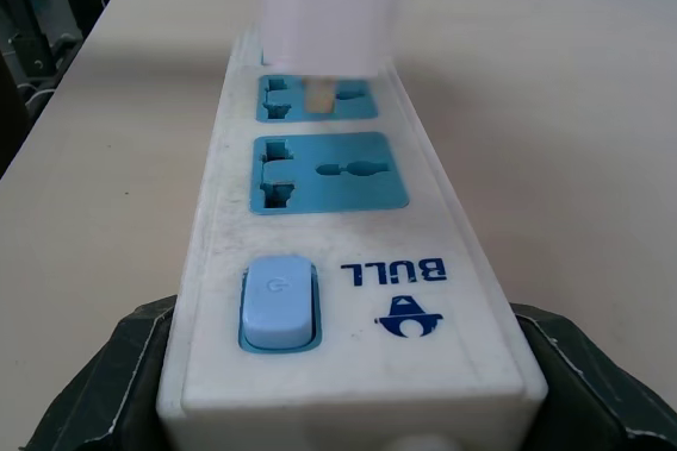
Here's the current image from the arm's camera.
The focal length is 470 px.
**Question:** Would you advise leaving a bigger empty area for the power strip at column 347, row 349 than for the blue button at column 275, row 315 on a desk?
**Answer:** Yes.

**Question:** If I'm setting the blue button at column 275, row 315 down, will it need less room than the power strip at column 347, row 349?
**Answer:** Yes.

